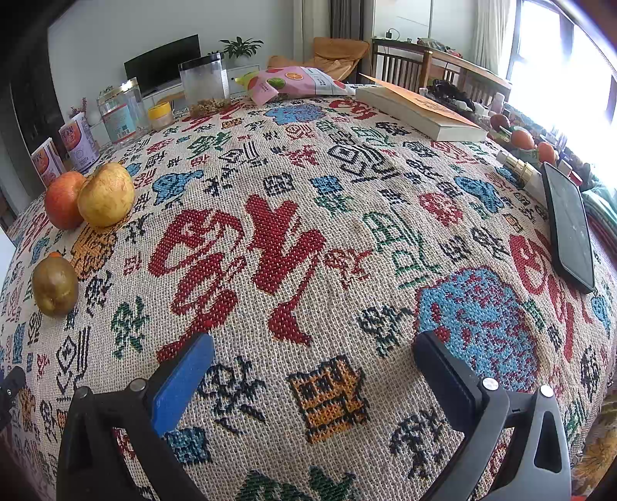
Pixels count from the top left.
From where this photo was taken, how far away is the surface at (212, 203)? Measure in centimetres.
17.4 cm

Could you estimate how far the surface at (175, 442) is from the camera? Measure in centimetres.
7.7 cm

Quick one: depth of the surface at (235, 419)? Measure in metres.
0.089 m

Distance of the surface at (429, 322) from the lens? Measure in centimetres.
11.5 cm

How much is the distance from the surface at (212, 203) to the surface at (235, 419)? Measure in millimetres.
154 mm

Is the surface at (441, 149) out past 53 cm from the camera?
No

